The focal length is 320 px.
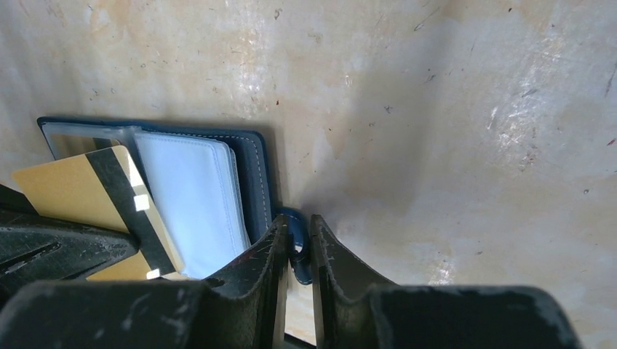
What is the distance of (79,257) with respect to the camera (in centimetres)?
16.9

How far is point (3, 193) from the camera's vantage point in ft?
0.535

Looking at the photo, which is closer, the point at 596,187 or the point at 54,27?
the point at 596,187

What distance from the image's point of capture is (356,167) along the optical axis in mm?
134

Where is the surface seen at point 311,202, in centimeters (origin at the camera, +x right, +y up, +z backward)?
(0.1, -1.2, -15.0)

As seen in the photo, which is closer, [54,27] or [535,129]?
[535,129]

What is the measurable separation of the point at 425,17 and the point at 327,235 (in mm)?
80

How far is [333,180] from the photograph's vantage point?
5.54 inches

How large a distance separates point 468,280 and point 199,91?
14.9 centimetres

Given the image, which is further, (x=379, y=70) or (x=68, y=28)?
(x=68, y=28)

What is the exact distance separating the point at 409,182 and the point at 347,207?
3.1 centimetres

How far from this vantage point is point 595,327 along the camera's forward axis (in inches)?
4.97

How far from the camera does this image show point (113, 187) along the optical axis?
0.171 meters

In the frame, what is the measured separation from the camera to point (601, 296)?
120 millimetres

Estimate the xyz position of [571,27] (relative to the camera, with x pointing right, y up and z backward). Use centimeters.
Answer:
(7.6, 4.3, -9.0)

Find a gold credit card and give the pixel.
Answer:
(73, 190)

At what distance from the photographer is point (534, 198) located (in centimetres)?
11.4

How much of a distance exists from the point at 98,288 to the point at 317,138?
108 mm
